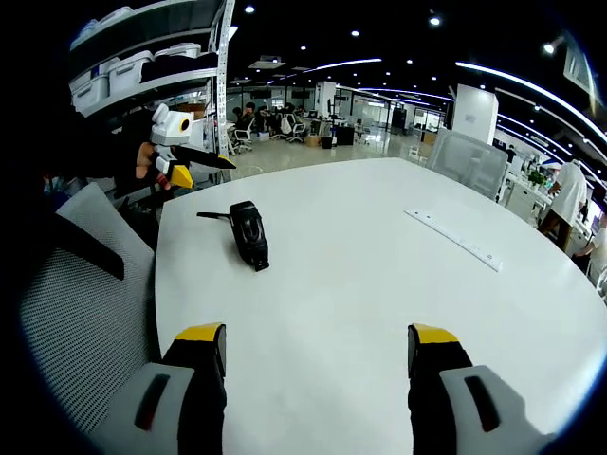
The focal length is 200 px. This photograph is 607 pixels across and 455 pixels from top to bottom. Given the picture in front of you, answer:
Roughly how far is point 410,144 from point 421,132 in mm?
856

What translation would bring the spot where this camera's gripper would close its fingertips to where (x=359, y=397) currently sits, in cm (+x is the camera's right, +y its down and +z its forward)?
(4.7, 11.0, 2.8)

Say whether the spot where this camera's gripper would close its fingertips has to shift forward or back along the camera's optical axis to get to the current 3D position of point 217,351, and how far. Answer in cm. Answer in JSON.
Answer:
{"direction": "back", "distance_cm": 4.6}

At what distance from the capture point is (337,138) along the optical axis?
15.016 feet

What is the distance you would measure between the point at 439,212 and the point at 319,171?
1.479 feet

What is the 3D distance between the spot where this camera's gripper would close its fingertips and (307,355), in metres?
0.106

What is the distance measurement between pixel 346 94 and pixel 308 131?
2091mm

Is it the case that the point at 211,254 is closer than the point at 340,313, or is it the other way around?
the point at 340,313

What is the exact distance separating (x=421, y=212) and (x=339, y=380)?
0.472 meters

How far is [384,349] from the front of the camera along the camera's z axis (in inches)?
7.94

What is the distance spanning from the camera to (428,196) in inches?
23.60

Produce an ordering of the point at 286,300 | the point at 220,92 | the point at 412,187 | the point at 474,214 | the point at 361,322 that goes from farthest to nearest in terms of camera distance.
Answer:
the point at 220,92, the point at 412,187, the point at 474,214, the point at 286,300, the point at 361,322

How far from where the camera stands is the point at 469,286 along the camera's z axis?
10.79 inches

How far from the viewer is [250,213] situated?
0.974ft

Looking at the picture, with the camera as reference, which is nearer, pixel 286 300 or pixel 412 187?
pixel 286 300

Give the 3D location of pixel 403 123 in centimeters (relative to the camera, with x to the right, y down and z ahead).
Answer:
(276.6, -328.9, 493.3)

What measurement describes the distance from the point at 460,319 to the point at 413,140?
6.086 meters

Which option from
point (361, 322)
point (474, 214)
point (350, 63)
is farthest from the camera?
point (350, 63)

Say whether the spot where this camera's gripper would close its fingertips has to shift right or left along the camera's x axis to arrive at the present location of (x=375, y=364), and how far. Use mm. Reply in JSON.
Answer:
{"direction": "right", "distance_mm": 69}

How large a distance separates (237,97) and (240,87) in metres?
0.345

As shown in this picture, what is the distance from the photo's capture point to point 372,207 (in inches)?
19.71

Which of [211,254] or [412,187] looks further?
[412,187]

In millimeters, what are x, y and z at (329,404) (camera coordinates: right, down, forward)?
(19, 174, 149)

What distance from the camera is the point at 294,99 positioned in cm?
530.0

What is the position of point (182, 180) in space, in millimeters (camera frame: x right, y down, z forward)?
(-193, -79, 250)

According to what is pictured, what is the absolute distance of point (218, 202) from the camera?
0.502 metres

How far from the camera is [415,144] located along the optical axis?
4.697 meters
